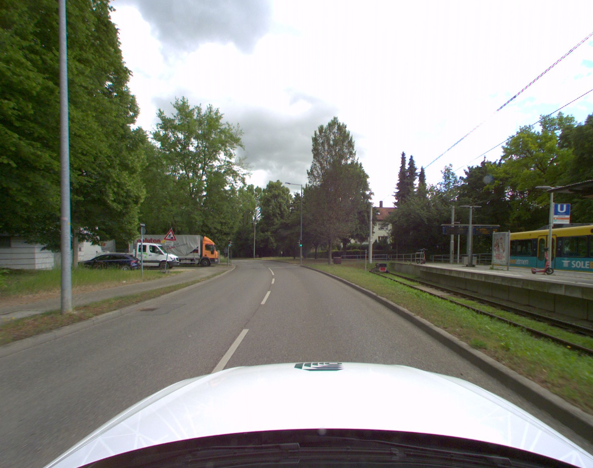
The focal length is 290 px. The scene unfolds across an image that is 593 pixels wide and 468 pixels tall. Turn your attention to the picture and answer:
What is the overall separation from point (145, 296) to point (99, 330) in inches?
158

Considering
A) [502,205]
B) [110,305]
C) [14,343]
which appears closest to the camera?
[14,343]

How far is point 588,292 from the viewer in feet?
24.5

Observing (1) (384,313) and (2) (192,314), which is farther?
(2) (192,314)

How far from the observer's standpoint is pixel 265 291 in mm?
11757

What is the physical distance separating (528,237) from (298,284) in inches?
646

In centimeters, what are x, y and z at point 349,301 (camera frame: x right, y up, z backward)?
(164, -206, -872)

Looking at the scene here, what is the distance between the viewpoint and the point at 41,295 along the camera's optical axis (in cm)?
956

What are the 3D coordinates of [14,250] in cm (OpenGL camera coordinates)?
(-1854, -112, -2050)

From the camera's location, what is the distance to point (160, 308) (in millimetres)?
8618

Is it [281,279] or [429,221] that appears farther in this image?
[429,221]

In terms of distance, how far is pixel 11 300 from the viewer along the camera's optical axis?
8.61 m

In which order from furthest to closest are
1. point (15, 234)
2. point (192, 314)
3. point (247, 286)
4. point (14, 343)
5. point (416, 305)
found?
point (15, 234) → point (247, 286) → point (192, 314) → point (416, 305) → point (14, 343)

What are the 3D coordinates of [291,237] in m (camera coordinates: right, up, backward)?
(-0.60, -0.54, -45.25)

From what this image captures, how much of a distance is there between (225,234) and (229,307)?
4335 cm

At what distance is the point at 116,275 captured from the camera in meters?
14.1

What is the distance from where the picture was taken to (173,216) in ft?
105

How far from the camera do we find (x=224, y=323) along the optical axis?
6.49 metres

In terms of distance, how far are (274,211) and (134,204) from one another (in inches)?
2401

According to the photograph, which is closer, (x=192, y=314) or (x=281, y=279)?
(x=192, y=314)

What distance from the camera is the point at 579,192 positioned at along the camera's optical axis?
10084mm

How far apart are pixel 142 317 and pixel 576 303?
502 inches

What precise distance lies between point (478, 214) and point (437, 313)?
1468 inches
